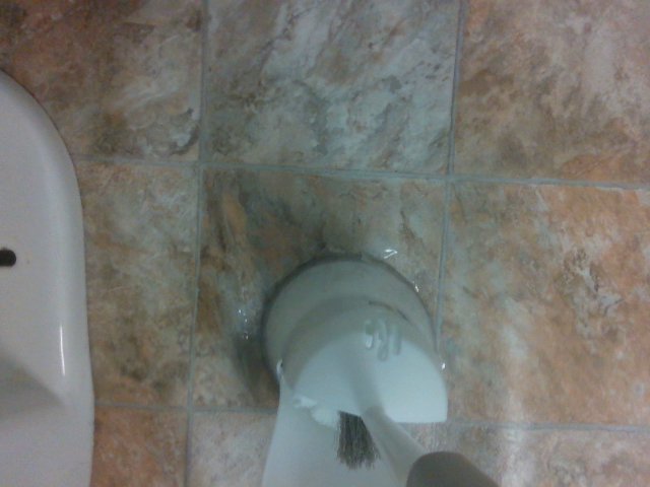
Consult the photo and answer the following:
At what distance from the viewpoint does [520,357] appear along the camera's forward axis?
487 mm

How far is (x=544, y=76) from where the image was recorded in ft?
1.529

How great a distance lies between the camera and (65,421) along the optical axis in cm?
46.7

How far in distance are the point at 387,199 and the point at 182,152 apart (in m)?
0.162

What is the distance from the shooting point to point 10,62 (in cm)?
46.9

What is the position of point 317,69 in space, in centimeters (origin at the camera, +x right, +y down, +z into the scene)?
(-0.7, -12.8, 46.7)

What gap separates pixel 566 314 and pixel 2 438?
41.4cm

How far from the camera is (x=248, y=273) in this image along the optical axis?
0.483 meters

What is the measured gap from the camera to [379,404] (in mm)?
311

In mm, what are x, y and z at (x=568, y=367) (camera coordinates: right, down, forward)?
(190, 102, 489)

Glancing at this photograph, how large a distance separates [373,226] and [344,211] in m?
0.025

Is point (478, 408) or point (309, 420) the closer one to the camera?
point (309, 420)

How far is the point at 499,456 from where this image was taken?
0.494m

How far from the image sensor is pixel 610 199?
0.477m

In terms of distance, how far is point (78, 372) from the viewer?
47.8 cm

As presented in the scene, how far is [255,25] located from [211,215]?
147mm

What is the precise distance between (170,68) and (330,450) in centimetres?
29.9

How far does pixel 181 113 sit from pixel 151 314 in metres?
0.158

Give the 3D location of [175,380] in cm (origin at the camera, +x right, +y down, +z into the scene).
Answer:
(-12.0, 11.3, 49.1)
